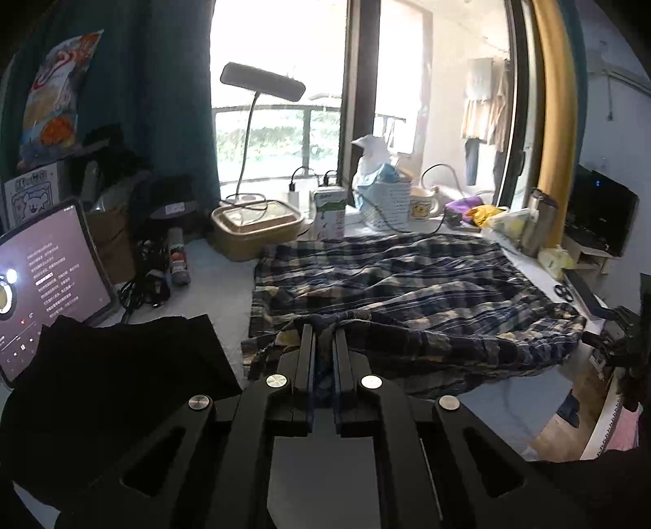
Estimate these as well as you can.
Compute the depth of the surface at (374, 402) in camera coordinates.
6.9 centimetres
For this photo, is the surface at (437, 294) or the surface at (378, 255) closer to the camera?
the surface at (437, 294)
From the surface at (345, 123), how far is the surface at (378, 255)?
38.3 centimetres
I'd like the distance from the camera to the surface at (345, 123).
56.3 centimetres
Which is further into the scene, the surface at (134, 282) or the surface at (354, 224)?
the surface at (354, 224)
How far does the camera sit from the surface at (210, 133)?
36.6 centimetres
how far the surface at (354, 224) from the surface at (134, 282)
47.1 centimetres
